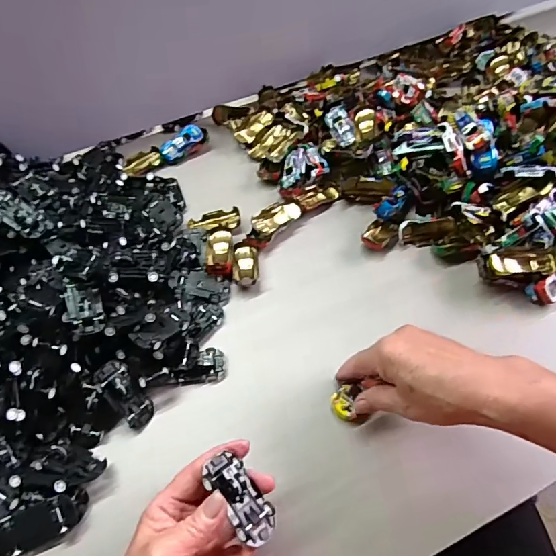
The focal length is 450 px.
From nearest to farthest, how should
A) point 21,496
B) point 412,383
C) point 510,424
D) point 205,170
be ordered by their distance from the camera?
point 510,424, point 412,383, point 21,496, point 205,170

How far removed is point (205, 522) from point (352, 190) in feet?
1.298

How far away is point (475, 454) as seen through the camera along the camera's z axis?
37.9 cm

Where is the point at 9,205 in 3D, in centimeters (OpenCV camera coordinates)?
(-28.5, -7.7, 46.3)

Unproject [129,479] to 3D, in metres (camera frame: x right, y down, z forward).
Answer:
(-0.130, 0.177, 0.384)

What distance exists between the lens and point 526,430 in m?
0.289

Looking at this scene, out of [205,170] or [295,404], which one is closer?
[295,404]

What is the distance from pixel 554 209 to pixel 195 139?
17.09 inches

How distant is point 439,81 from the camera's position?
67.6cm

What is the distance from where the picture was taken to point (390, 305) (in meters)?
0.459

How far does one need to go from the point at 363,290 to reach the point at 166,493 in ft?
0.892

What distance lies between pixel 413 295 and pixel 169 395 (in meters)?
0.266

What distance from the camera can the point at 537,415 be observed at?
284 millimetres

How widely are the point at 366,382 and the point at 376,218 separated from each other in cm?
21.1

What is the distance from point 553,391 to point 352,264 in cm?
24.8

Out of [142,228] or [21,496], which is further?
[142,228]

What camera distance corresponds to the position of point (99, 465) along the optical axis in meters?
0.372

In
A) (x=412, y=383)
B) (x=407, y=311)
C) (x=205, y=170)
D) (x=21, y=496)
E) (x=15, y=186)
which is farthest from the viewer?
(x=205, y=170)

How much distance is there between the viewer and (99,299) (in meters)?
0.420

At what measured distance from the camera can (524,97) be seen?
56.5 cm

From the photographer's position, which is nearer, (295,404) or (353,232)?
(295,404)

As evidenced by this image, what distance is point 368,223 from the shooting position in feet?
1.705

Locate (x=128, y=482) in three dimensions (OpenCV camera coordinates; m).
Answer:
(-0.131, 0.179, 0.383)
